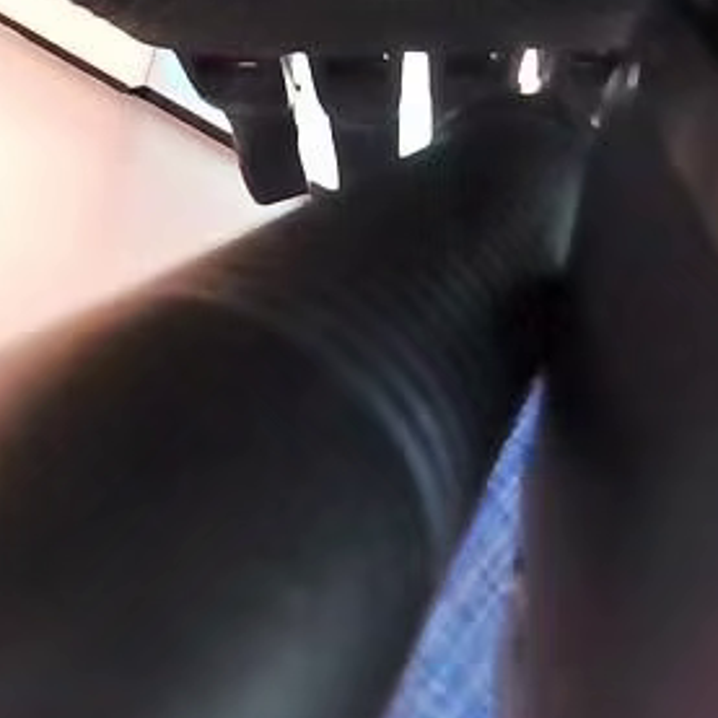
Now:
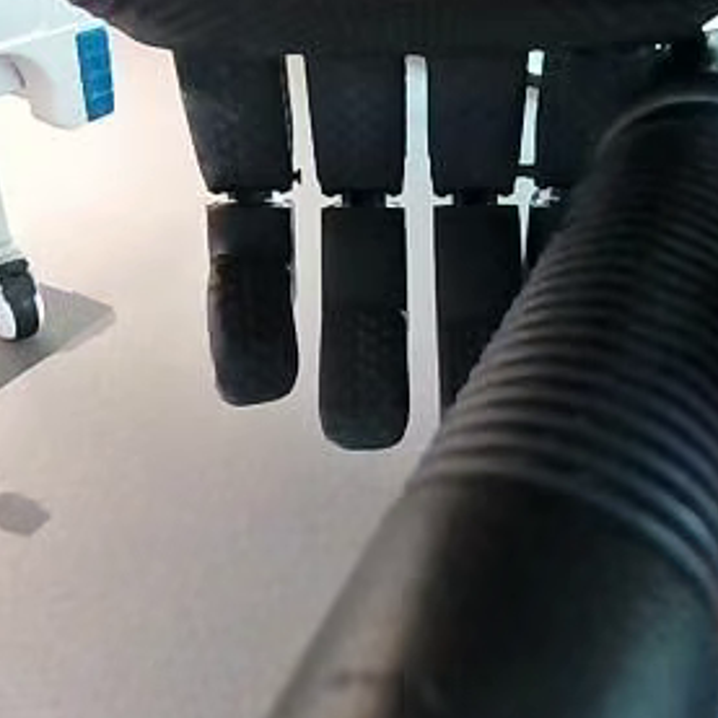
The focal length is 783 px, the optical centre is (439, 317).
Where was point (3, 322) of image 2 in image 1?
out of view
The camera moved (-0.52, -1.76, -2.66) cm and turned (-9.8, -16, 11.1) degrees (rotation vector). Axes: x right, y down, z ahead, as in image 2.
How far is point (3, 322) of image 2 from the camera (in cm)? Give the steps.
Match in image 1: out of view, so can't triangulate
Estimated depth ≈ 106.2 cm
